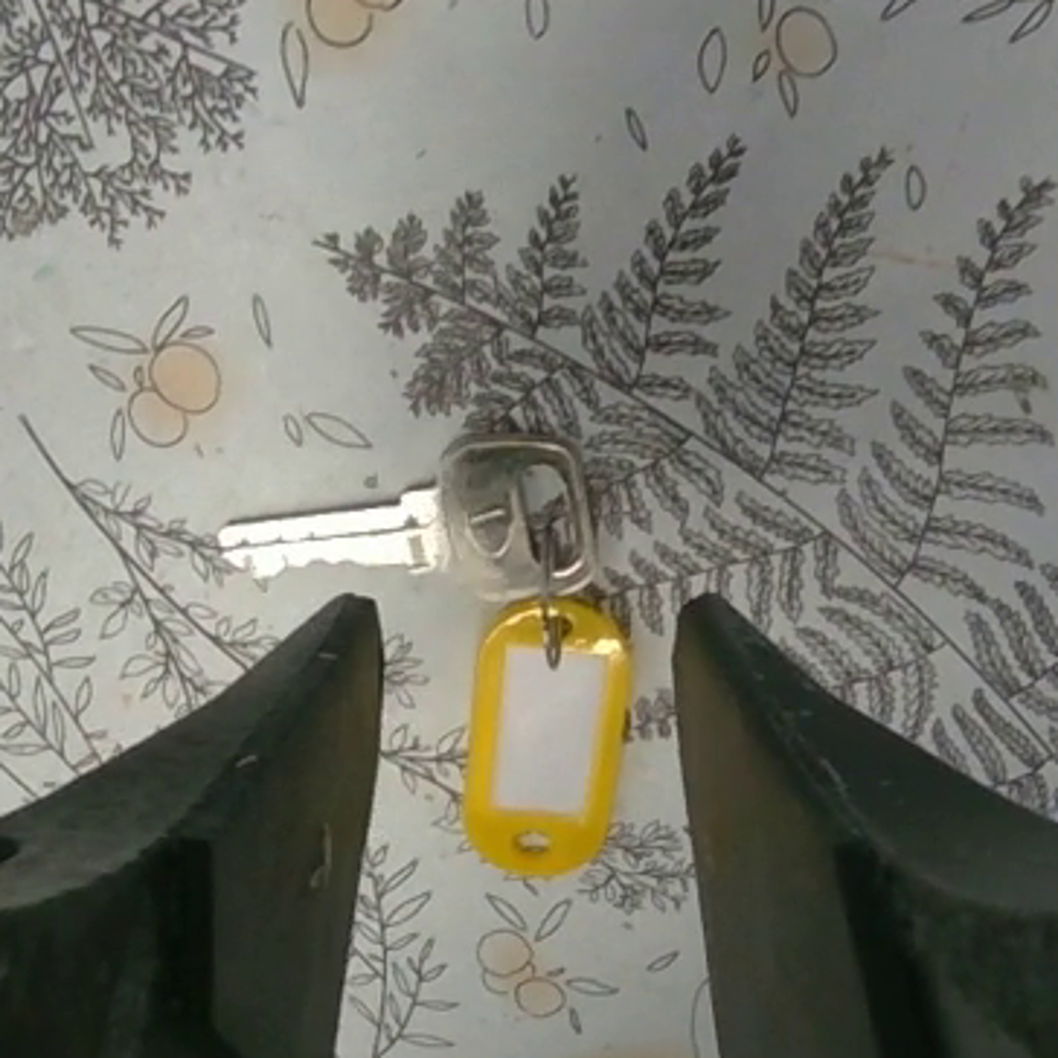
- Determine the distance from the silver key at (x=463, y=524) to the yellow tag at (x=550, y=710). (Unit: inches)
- around 1.2 in
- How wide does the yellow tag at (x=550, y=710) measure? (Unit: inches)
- around 0.9 in
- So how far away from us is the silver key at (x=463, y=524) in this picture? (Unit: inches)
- around 6.9 in
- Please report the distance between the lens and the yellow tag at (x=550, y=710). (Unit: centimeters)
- around 18.2 cm
